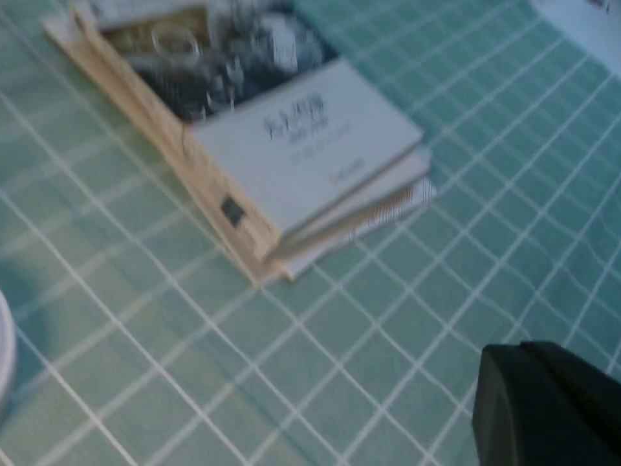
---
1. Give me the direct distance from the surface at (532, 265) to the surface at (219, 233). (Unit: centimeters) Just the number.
30.4
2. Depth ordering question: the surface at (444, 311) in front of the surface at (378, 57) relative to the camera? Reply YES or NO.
YES
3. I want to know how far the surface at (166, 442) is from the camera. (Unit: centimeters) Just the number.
36.9
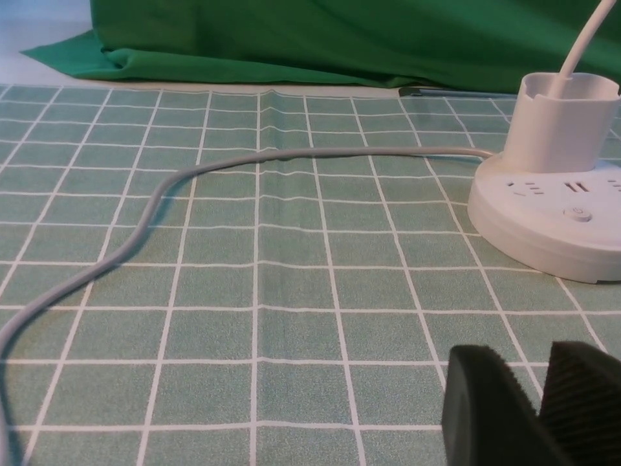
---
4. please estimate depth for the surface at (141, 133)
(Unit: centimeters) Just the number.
57.7
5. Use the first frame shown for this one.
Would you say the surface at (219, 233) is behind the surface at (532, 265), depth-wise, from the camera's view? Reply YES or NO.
NO
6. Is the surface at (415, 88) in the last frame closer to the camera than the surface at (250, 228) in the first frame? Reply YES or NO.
NO
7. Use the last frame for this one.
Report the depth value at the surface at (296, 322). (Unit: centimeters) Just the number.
36.4
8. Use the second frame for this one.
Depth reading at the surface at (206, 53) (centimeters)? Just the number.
71.9
